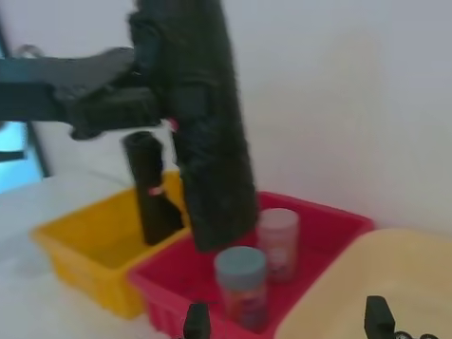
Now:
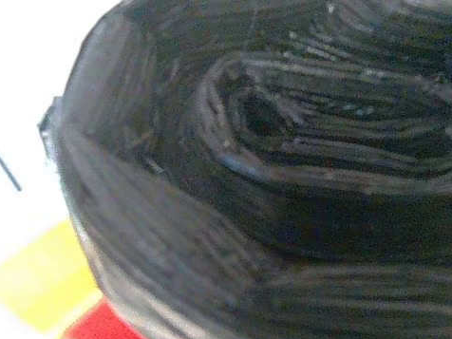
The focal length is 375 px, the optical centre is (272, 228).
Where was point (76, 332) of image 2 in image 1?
[142, 271]
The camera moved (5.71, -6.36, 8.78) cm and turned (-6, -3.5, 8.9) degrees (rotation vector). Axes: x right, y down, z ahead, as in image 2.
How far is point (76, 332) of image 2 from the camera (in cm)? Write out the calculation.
Same point in image 1: (142, 271)
Lens distortion: small
With the camera's turn undone = (142, 271) rotated by (6, 3.5, -8.9) degrees = (173, 249)
Parallax in x = 173 - 76 = 97 px
Pixels from centre = 173 - 272 = -99 px
Depth = (focal length × move right - pixels from centre × move ahead) / parallax = (375 × 5.71 - (-99) × 8.78) / 97 = (2141.25 - (-869.22)) / 97 = 3010.47 / 97 = 31.0 cm
